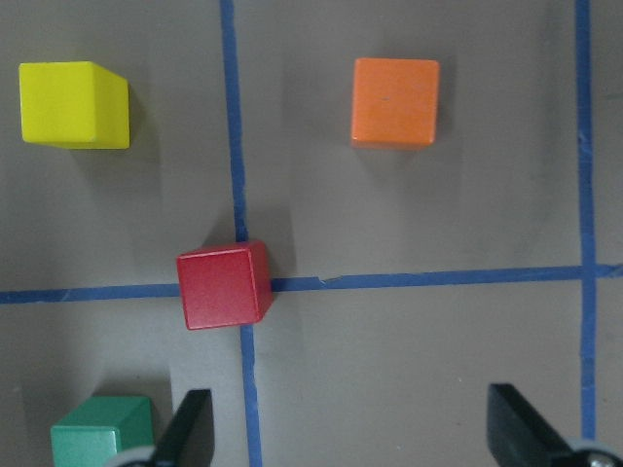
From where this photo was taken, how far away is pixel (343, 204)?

13 in

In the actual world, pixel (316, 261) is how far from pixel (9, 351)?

10 in

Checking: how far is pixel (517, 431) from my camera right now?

5 in

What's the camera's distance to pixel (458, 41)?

12 in

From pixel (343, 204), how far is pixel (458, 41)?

5 in

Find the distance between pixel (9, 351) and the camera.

14 in

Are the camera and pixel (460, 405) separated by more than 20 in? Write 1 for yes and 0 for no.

0

